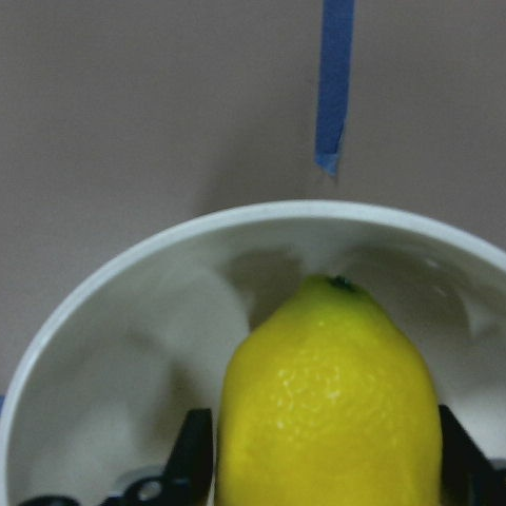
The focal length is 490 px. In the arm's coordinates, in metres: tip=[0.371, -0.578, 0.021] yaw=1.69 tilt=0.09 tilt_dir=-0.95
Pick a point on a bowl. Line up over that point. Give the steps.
Bowl: pixel (133, 352)
Going straight down, the gripper lands at: (316, 396)
Offset right in the image ≈ -0.055 m
Offset up in the image ≈ 0.031 m
Image right, in the arm's axes = (cos(yaw), sin(yaw)) = (cos(1.69), sin(1.69)) = (-0.119, 0.993)
Image up, in the arm's axes = (-sin(yaw), cos(yaw)) = (-0.993, -0.119)
Move = offset right * image right + offset up * image up = -0.055 * (-0.119, 0.993) + 0.031 * (-0.993, -0.119) = (-0.024, -0.058) m
New position = tip + move = (0.371, -0.578) + (-0.024, -0.058) = (0.347, -0.636) m
Distance to move = sqrt((-0.024)^2 + (-0.058)^2) = 0.063 m
Lined up before moving (within 0.02 m)? 0.063 >= 0.02, so no
